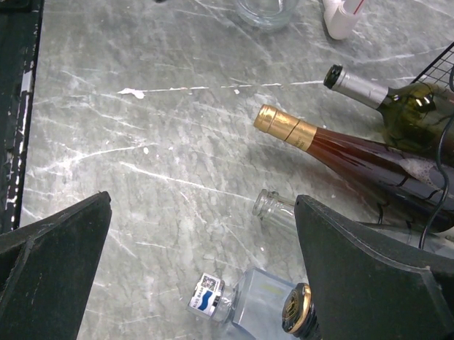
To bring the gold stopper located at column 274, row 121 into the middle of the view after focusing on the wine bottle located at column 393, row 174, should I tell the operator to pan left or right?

left

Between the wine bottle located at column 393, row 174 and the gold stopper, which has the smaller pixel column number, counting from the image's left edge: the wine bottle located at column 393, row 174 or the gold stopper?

the gold stopper

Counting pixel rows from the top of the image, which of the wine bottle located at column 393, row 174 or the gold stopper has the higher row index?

the wine bottle

